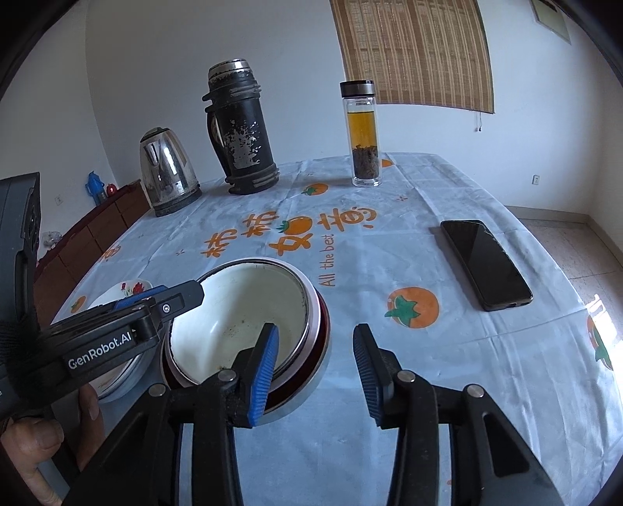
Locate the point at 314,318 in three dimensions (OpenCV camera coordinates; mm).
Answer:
(1, 31, 143)

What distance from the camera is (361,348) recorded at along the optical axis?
0.107 m

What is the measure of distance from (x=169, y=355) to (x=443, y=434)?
0.652 feet

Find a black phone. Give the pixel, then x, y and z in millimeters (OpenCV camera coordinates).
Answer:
[484,265], at (202, -3, 231)

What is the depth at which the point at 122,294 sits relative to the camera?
25.0 centimetres

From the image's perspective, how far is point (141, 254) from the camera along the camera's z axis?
0.410 meters

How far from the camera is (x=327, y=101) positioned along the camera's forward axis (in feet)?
4.576

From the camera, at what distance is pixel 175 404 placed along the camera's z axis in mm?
65

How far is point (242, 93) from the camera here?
0.393 meters

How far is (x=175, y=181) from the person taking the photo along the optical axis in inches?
21.61

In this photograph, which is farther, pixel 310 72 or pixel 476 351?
pixel 310 72

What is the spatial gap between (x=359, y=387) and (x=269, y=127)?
6.076ft

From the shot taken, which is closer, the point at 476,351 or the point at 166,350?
the point at 166,350

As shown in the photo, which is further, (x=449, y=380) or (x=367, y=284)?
(x=367, y=284)

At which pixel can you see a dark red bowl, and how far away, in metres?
[311, 370], 0.125 metres

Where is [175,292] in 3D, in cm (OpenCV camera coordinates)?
(-8.7, 1.6, 13.3)

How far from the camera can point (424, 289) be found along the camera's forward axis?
0.231 metres

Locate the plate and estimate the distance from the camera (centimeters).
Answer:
[128, 288], 25.1 centimeters

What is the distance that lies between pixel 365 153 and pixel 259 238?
26.4 centimetres

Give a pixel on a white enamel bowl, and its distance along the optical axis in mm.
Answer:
[241, 308], 190 mm

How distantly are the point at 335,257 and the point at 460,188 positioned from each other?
1.092 feet
